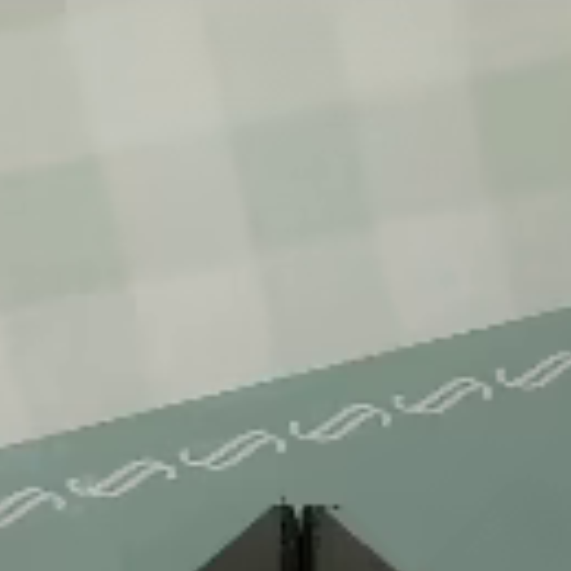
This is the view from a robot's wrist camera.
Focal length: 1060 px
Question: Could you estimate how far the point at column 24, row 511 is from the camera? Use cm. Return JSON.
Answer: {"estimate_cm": 31}

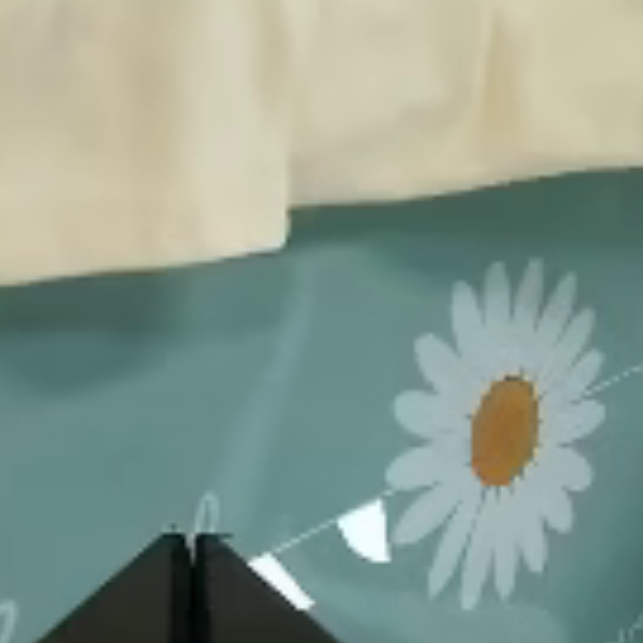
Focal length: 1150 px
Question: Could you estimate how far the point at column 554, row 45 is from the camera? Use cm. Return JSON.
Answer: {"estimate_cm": 39}

